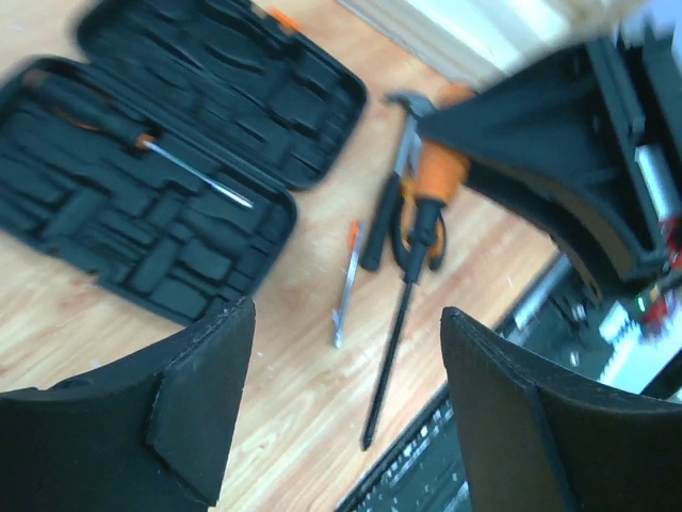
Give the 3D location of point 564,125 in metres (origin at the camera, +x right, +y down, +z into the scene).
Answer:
(0.091, -0.056, 0.172)

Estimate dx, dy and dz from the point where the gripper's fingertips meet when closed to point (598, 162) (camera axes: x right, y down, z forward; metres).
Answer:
(0.100, -0.057, 0.014)

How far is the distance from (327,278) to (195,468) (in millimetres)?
298

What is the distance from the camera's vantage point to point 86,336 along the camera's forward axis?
32.4 centimetres

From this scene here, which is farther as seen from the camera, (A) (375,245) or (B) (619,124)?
(A) (375,245)

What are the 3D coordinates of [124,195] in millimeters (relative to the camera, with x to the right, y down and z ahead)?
(-181, -52, 334)

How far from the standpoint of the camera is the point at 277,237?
14.95 inches

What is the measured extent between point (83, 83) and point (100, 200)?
0.100m

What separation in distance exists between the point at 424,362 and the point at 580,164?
0.272 metres

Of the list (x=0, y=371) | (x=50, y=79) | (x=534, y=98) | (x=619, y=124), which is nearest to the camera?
(x=619, y=124)

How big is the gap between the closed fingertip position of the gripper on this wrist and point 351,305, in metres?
0.245

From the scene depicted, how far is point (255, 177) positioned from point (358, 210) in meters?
0.110

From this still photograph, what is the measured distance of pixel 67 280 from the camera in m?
0.329

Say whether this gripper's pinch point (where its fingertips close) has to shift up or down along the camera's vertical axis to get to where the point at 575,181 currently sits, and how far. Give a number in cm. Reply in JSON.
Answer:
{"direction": "up", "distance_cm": 4.8}

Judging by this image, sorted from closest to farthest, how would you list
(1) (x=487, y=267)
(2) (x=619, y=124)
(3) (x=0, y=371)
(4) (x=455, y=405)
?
(4) (x=455, y=405) → (2) (x=619, y=124) → (3) (x=0, y=371) → (1) (x=487, y=267)

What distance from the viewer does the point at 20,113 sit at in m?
0.339

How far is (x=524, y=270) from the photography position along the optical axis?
0.463 meters

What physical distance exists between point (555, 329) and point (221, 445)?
16.84 inches

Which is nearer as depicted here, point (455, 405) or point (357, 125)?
point (455, 405)

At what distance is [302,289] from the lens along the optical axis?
383mm

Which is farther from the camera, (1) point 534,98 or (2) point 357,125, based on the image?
(2) point 357,125

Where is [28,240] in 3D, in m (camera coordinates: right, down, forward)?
(-0.234, -0.014, 0.301)

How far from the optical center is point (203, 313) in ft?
1.100

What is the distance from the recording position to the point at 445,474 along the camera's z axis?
378 millimetres

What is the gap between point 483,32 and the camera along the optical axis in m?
0.532

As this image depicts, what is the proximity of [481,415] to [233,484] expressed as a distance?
0.956 ft

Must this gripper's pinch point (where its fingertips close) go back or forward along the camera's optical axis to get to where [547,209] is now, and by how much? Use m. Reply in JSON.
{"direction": "forward", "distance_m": 0.051}
